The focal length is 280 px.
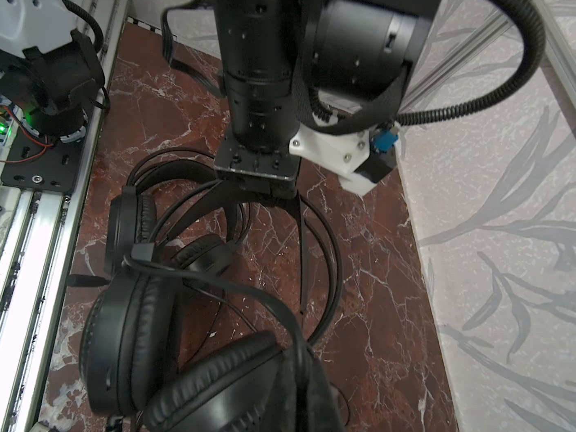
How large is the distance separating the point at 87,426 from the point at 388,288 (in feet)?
1.78

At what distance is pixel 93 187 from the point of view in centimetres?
40.2

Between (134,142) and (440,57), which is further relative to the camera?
(440,57)

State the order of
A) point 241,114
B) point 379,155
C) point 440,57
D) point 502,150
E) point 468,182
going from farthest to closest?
1. point 440,57
2. point 468,182
3. point 502,150
4. point 379,155
5. point 241,114

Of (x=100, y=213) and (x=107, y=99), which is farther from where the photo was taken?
(x=107, y=99)

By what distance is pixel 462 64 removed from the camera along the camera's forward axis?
2.293 feet

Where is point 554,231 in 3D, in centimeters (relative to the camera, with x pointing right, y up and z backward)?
(51.1, -2.7, -51.2)

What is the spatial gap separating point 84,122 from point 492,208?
790 mm

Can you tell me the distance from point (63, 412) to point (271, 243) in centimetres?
33.0

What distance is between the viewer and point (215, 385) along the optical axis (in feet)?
0.58

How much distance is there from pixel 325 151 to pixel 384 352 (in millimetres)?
476

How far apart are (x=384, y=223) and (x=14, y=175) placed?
2.208 feet

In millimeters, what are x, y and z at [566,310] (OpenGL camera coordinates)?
(506, -160, -487)

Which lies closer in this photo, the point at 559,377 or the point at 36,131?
the point at 36,131

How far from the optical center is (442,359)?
623mm

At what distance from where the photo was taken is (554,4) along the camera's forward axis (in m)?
0.54

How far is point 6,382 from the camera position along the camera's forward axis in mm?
301

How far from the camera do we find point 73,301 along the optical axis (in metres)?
0.35

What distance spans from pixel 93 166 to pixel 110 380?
13.06 inches

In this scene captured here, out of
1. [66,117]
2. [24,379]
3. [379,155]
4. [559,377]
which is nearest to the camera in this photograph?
[379,155]

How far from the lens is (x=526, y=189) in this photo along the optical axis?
0.56m

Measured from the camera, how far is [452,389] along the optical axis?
2.021 feet

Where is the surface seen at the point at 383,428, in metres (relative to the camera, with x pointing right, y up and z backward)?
(0.172, -0.358, -0.495)
